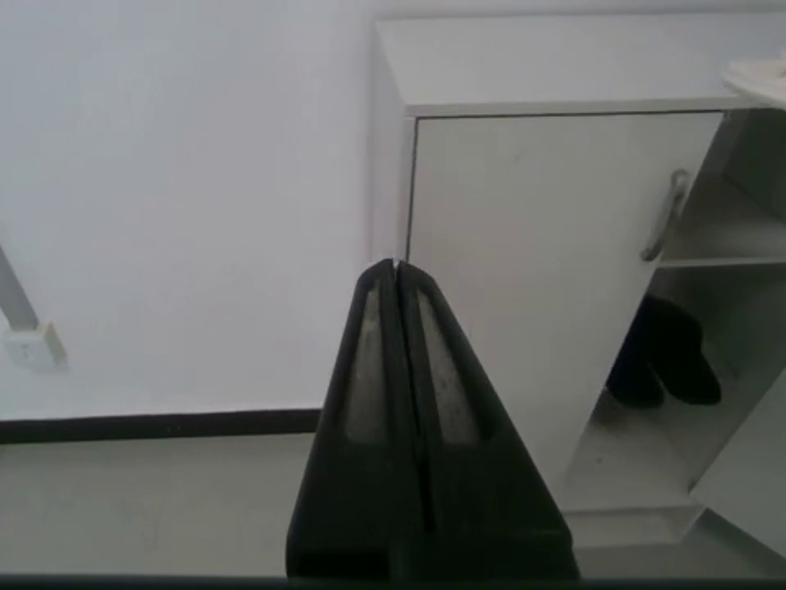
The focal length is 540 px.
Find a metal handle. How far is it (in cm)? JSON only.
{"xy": [675, 197], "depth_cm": 42.0}
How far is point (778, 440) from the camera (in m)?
0.632
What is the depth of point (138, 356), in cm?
86.1
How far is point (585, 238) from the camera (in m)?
0.440
